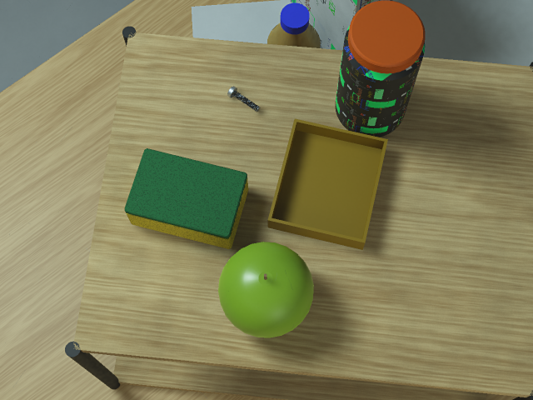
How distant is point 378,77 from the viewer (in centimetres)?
70.9

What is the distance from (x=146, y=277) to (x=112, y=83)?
378 millimetres

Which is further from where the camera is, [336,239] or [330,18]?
[330,18]

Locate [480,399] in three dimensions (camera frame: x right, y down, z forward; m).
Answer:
(0.229, 0.214, 0.934)

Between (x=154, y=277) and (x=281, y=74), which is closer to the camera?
(x=154, y=277)

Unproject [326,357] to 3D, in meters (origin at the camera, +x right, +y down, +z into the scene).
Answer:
(0.052, 0.137, 0.754)

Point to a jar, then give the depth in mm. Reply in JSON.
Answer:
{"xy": [379, 67], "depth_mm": 697}

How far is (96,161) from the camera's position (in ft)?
3.431

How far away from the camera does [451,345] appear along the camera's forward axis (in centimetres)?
75.7

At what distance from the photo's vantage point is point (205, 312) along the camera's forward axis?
0.769 meters

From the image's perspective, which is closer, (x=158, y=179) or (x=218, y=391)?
(x=158, y=179)

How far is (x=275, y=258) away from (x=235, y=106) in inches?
7.49

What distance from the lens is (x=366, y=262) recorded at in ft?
2.570

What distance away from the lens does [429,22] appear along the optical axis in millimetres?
1106

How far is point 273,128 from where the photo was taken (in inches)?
32.63

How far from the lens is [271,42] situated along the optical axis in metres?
0.940

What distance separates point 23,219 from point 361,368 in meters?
0.472

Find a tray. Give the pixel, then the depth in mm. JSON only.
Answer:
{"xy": [327, 184], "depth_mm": 806}

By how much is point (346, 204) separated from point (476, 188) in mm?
122
